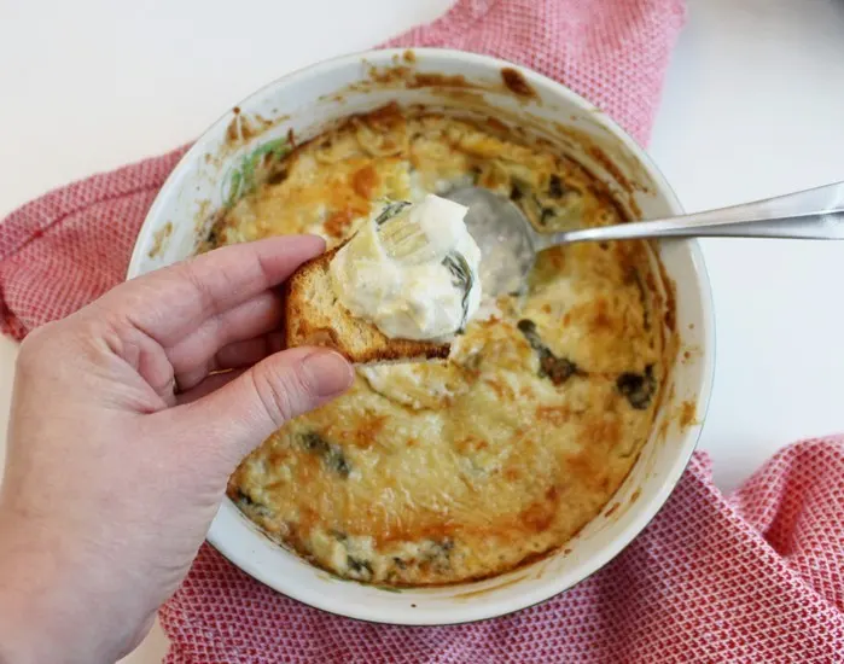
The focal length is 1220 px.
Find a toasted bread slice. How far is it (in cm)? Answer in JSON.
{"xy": [339, 322], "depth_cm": 44.9}
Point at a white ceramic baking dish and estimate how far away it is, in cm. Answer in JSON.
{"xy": [514, 108], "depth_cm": 49.4}
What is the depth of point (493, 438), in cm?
48.4
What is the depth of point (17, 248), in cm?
50.6
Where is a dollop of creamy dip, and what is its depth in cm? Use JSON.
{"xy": [413, 275], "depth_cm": 43.2}
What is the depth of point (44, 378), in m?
0.393
